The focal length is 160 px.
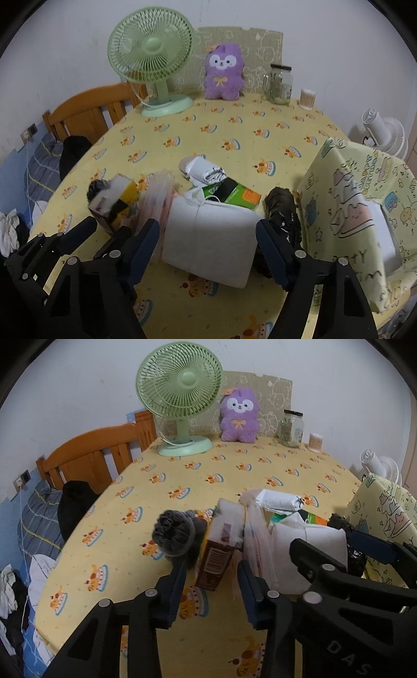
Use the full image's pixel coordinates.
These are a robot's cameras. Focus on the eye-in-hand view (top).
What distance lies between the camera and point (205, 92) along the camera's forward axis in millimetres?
495

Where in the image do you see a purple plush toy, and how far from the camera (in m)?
[222, 73], 0.430 m

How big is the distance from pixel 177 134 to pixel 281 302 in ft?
1.120

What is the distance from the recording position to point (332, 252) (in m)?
0.089

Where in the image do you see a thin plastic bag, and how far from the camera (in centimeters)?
[159,198], 16.6 centimeters

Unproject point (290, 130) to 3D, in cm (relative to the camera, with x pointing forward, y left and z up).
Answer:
(33.1, -19.8, 11.7)

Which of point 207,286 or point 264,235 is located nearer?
point 264,235

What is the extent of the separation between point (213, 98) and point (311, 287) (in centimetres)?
55.2

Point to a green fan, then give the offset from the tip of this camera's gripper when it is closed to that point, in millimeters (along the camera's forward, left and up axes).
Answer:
[153, 65], offset (167, 127, 308)

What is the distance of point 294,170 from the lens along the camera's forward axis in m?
0.235

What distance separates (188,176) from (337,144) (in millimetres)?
184

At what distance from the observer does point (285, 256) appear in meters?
0.070

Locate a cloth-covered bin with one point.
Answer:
(352, 208)

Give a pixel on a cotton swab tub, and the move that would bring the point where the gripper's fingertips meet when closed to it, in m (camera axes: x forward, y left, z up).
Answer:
[308,99], offset (0.287, -0.341, 0.309)

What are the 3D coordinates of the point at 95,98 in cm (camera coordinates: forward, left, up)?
(58.7, 56.5, 40.8)

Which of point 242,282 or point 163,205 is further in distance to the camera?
point 163,205

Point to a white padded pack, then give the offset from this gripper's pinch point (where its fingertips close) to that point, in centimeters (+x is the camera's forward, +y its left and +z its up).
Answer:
[211,235], offset (0.2, -0.3, -1.1)

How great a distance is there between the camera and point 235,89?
0.460 metres

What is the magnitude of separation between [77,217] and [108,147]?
0.636ft

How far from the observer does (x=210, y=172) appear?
0.172 metres

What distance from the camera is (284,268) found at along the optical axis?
64 mm

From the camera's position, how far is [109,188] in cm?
12.9
